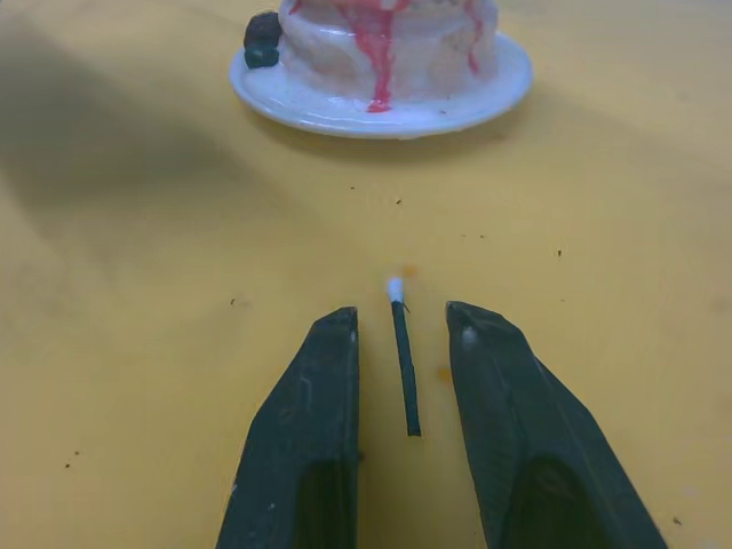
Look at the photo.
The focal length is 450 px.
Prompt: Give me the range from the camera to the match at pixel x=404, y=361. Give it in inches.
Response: 3.9 in

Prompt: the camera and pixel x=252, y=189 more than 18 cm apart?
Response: no

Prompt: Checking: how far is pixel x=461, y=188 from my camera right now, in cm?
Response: 14.5 cm

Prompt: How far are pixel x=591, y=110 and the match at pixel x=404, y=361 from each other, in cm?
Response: 14.7 cm

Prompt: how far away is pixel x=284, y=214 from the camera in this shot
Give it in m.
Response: 0.135 m

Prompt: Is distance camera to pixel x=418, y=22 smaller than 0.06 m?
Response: no

